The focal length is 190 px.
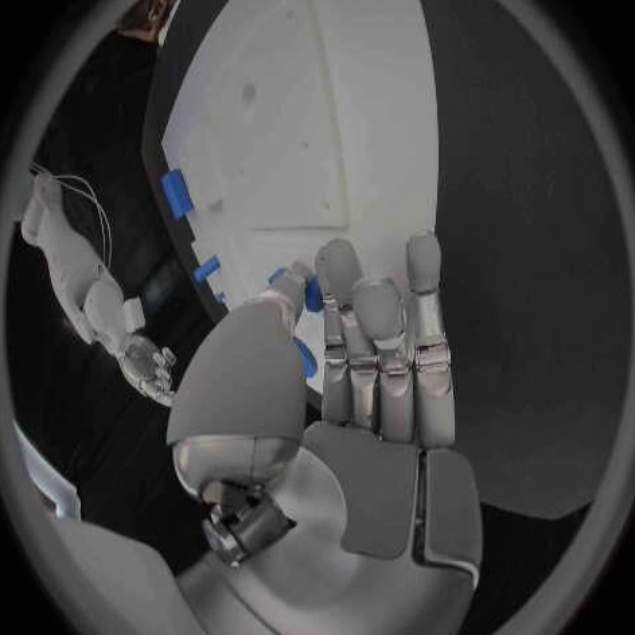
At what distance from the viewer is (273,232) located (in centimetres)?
14.5

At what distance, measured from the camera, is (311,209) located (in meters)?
0.109

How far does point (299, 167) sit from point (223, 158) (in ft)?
0.295

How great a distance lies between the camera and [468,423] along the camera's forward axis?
129 mm

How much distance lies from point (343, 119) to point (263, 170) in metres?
0.066

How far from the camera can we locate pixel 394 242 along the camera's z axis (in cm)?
9.7

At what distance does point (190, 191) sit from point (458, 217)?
11.64 inches

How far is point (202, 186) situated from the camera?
15.5 centimetres

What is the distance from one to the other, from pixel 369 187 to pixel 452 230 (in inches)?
1.93

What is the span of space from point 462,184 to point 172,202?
313mm

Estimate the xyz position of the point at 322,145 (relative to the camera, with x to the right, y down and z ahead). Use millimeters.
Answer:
(2, -75, 83)

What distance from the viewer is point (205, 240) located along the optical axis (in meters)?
0.243

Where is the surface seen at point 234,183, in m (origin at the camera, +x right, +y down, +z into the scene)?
(-0.075, -0.096, 0.137)

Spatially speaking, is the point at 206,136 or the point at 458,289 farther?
the point at 206,136

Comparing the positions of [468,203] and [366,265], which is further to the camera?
[366,265]

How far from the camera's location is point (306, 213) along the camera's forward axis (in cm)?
11.3

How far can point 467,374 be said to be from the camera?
110mm

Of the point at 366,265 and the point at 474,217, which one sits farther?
the point at 366,265

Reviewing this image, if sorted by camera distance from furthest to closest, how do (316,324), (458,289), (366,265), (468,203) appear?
(316,324), (366,265), (458,289), (468,203)

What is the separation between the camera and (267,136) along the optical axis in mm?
96

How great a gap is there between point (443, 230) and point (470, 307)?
43 mm

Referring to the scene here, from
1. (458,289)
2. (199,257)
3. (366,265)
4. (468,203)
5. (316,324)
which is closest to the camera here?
(468,203)

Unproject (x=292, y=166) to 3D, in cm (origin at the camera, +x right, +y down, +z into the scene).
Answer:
(-1.6, -7.6, 9.9)
